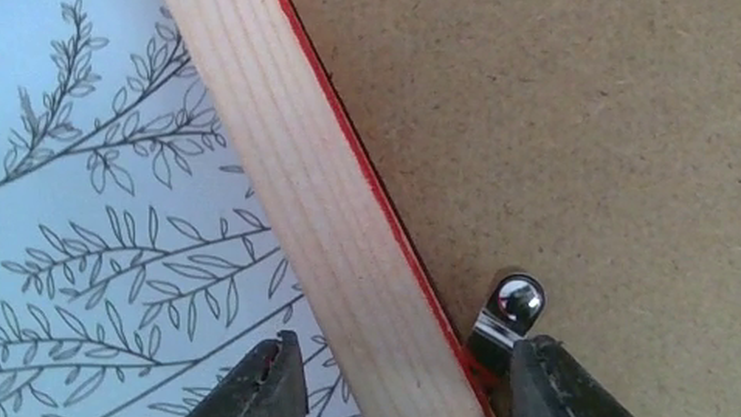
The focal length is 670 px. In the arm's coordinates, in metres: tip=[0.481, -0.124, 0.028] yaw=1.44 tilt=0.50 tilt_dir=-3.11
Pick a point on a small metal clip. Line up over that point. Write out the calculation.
Small metal clip: pixel (510, 304)
Spot straight below the gripper: (404, 374)
Error right in the picture ≈ 0.016 m
Error up in the picture ≈ 0.008 m
Picture right, in the arm's axes = (cos(yaw), sin(yaw)) = (cos(1.44), sin(1.44)) = (0.130, 0.991)
Picture up, in the arm's axes = (-sin(yaw), cos(yaw)) = (-0.991, 0.130)
Move = error right × picture right + error up × picture up = 0.016 × (0.130, 0.991) + 0.008 × (-0.991, 0.130) = (-0.006, 0.017) m
Goal = tip + move = (0.481, -0.124) + (-0.006, 0.017) = (0.475, -0.107) m
Length of the move = √((-0.006)² + 0.017²) = 0.018 m
Already lined up (within 0.02 m)? 0.018 < 0.02, so yes
